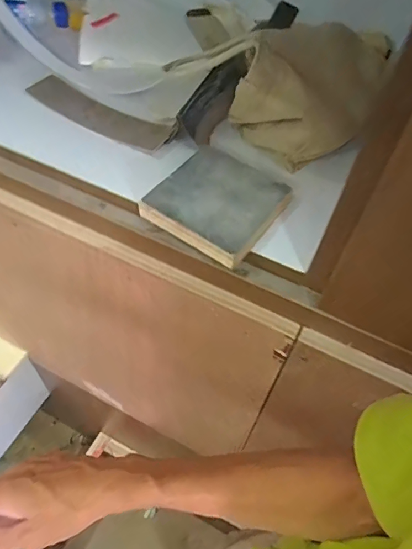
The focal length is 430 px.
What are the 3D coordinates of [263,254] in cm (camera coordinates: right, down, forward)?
(5.6, -1.9, 41.9)

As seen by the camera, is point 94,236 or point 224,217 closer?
point 224,217

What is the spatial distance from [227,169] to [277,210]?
70 mm

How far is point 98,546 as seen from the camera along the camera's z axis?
46.67 inches

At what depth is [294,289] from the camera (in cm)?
40.7

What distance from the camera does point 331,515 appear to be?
35.8 cm

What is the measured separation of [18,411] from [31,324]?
1.311ft

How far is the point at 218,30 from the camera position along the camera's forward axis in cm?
60.9

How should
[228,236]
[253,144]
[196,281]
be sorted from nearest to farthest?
[228,236] < [196,281] < [253,144]

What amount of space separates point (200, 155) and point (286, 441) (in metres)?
0.406

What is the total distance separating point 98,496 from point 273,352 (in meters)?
0.213

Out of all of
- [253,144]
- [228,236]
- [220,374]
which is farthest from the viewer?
[220,374]

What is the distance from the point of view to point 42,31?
23.55 inches

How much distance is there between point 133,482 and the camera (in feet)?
1.208

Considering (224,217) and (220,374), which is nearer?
(224,217)

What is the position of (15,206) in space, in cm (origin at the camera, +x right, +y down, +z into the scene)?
(-22.0, -7.8, 49.6)

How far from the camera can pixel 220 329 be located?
477 mm

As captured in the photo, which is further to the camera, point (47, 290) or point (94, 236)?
point (47, 290)

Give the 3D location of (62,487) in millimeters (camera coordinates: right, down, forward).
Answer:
(-121, 179, 361)

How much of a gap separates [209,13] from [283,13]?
0.396 ft

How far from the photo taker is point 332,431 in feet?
1.708

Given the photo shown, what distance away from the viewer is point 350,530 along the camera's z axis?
357 mm

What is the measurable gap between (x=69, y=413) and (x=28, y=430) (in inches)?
6.75
